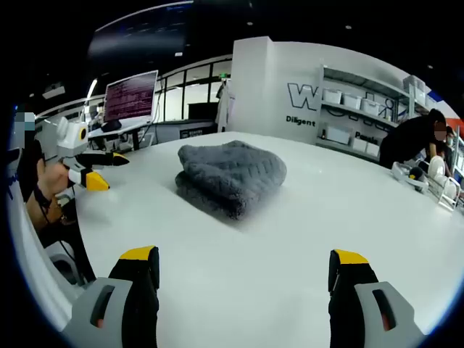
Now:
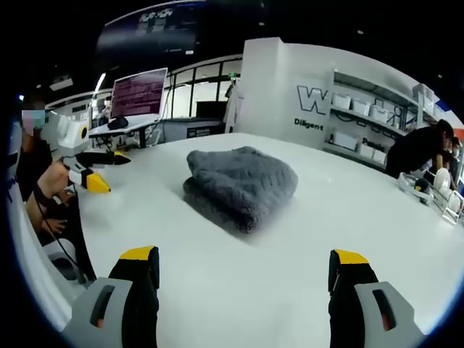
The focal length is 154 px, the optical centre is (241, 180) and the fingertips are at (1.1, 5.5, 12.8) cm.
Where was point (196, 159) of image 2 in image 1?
[186, 154]
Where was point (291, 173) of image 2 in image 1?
[280, 163]
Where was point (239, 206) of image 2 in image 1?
[227, 193]
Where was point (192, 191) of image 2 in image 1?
[184, 184]
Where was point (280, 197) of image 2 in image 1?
[269, 184]
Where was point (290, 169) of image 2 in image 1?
[278, 159]
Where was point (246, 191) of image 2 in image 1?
[235, 179]
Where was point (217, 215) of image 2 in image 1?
[207, 204]
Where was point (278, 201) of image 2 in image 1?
[267, 188]
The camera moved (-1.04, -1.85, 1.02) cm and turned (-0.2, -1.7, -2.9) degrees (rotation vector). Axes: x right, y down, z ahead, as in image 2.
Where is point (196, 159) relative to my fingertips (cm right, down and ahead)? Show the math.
In image 1: (186, 154)
Lens distortion: small
With the camera's turn undone = (186, 154) rotated by (0.2, 1.7, 2.9) degrees = (192, 151)
Parallax in y = 151 - 159 = -8 px, too small to triangulate
Depth by eye ≈ 27.1 cm
Right of the camera ≈ -8.2 cm
Down from the camera ≈ -3.8 cm
From the fingertips = (right, down, depth) - fingertips = (-8.2, -3.8, 27.1) - (1.1, 5.5, 12.8) = (-9.3, -9.3, 14.3) cm
Between the fingers? no
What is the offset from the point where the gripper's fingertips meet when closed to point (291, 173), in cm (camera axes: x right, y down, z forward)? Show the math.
In image 1: (280, 163)
Lens distortion: small
With the camera's turn undone = (280, 163) rotated by (0.2, 1.7, 2.9) degrees = (286, 164)
Parallax in y = 164 - 173 = -9 px, too small to triangulate
Depth by eye ≈ 28.8 cm
Right of the camera ≈ 9.9 cm
Down from the camera ≈ -1.4 cm
From the fingertips = (right, down, depth) - fingertips = (9.9, -1.4, 28.8) - (1.1, 5.5, 12.8) = (8.8, -6.9, 16.0) cm
Between the fingers? no
